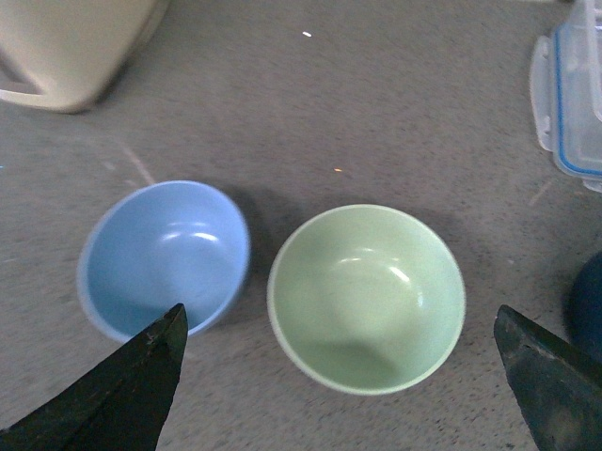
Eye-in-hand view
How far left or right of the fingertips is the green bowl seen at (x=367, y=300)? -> Roughly 1.8 in to the right.
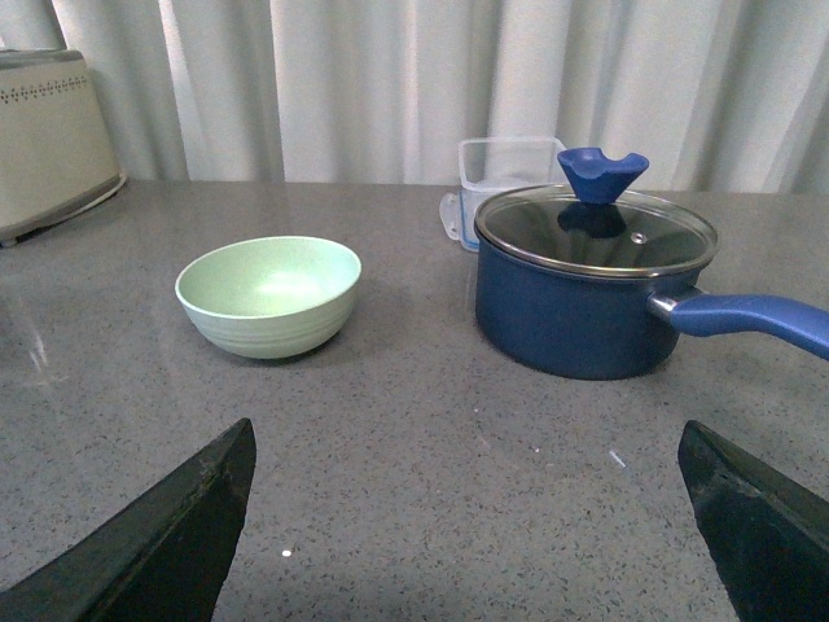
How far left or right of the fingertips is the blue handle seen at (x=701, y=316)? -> Roughly 6.1 in to the right.
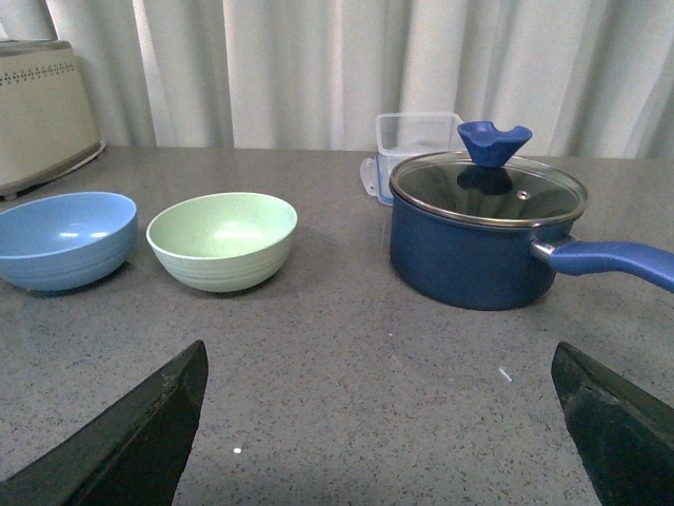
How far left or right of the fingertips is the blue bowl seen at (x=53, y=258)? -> Roughly 9.5 in to the left.
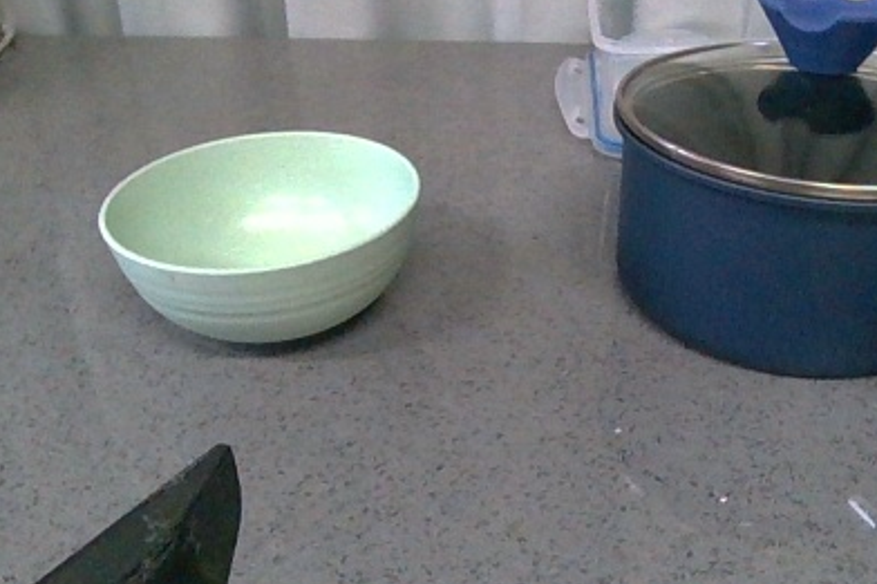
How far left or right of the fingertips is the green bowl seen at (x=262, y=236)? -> Roughly 5.3 in to the left.
